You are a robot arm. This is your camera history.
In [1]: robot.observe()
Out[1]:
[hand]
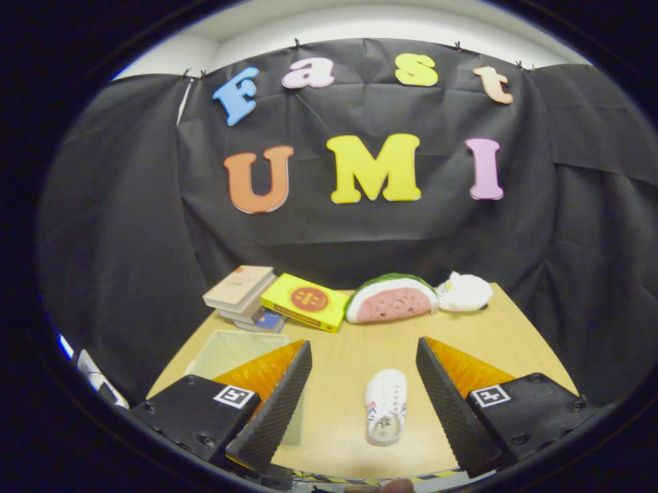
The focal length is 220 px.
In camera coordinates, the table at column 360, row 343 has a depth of 22 inches.
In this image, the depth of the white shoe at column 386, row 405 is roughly 12 inches.
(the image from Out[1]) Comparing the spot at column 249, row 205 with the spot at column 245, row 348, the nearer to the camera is the spot at column 245, row 348.
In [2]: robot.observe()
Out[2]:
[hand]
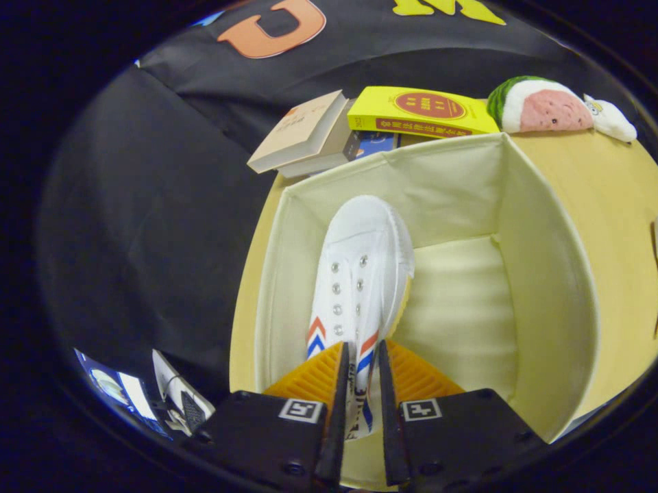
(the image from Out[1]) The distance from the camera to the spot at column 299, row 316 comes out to 25 inches.
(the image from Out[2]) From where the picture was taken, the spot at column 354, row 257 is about 6 inches away.
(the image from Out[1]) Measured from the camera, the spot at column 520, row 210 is 27 inches away.
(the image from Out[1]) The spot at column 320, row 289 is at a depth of 29 inches.
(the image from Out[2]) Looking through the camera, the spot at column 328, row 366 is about 4 inches away.
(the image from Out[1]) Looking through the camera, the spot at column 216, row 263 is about 42 inches away.
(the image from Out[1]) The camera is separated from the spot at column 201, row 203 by 38 inches.
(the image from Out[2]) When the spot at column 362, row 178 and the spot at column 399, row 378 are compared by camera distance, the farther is the spot at column 362, row 178.
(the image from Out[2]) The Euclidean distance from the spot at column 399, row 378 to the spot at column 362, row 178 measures 6 inches.
